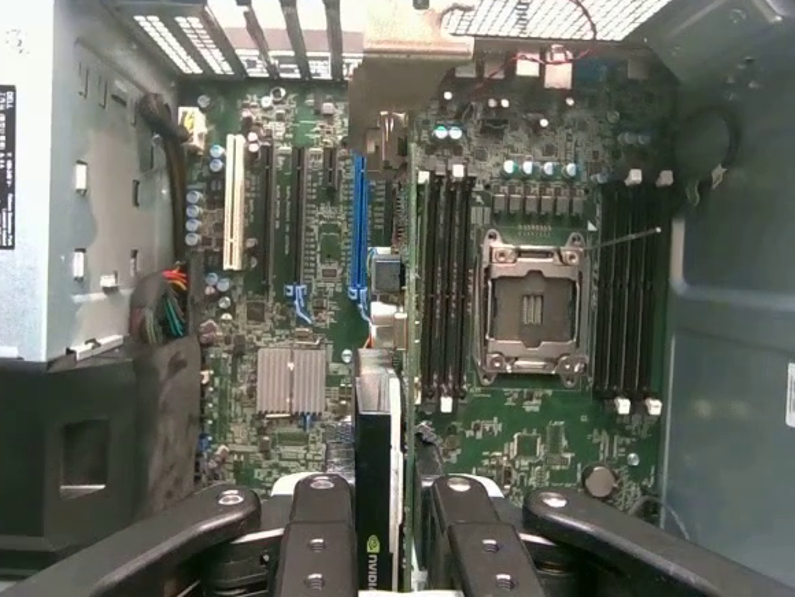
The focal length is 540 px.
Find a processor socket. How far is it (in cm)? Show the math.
Pixel: (535, 287)
Edge pixels: (531, 372), (535, 246)
Span in the image = √((535 - 531)² + (372 - 246)²) = 126 px
Real span ≈ 8.3 cm
Distance from the camera = focal length · real span / span in the image = 540 · 8.3 / 126 = 35.6 cm
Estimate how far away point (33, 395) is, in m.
0.212
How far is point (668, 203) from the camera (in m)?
0.352
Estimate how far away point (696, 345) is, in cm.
32.7
